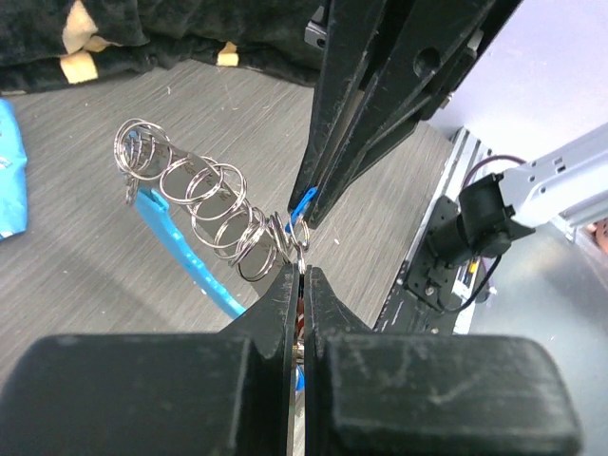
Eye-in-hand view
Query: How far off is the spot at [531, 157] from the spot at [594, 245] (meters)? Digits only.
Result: 0.229
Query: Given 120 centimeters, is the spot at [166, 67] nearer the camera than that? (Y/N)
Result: Y.
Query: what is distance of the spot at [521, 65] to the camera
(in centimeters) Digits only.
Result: 62.8
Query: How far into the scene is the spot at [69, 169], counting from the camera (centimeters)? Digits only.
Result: 39.3
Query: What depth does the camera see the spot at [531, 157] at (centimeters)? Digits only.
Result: 72.9
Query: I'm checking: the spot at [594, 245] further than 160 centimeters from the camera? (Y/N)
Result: N.
